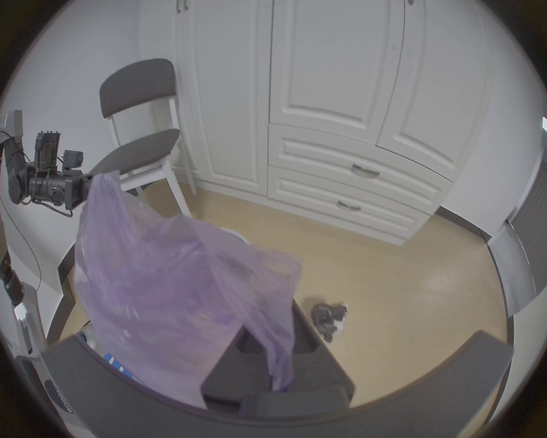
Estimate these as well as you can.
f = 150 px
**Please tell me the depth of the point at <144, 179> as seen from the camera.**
368mm.

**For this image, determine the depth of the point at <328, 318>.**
347mm.

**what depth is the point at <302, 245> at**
668mm.

